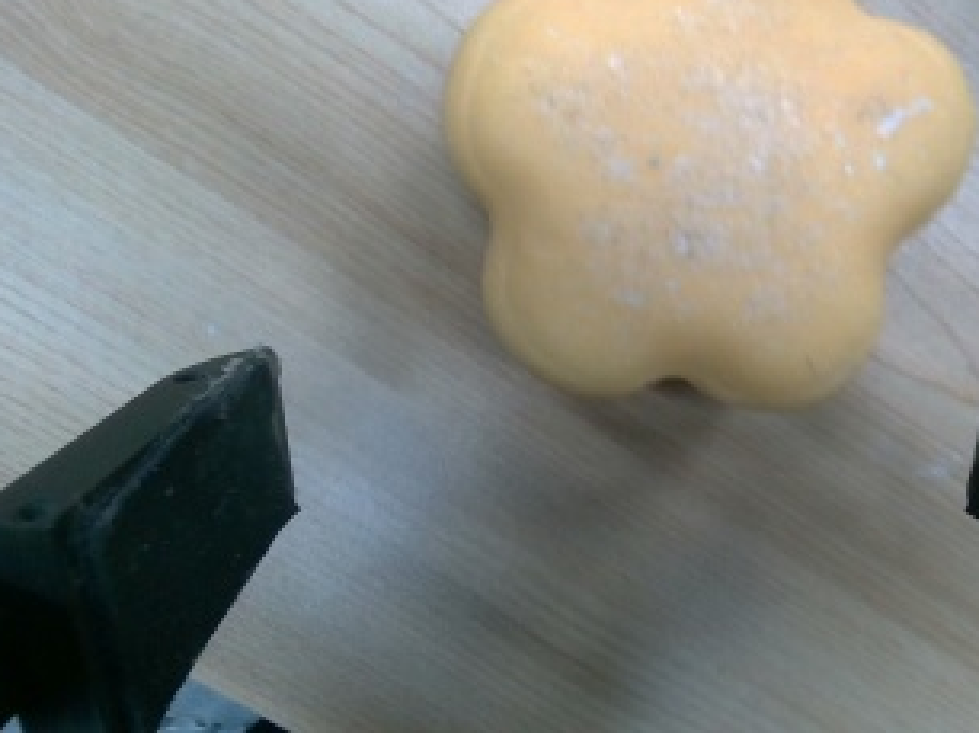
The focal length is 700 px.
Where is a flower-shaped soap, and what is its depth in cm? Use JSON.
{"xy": [711, 129], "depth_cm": 8.1}
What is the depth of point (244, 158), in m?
0.11
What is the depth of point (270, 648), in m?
0.13
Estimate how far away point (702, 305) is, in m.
0.09
